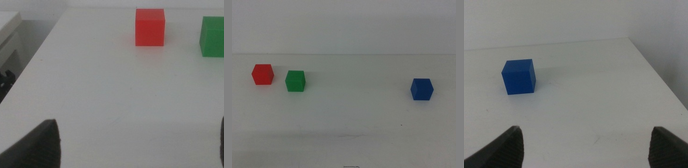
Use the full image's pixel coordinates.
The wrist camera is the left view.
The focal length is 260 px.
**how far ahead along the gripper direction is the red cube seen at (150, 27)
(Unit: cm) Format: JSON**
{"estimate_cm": 34.7}

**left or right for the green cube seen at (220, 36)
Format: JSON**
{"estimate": "right"}

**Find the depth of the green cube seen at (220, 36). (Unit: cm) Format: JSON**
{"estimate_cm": 41.5}

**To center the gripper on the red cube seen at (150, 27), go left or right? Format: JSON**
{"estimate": "right"}

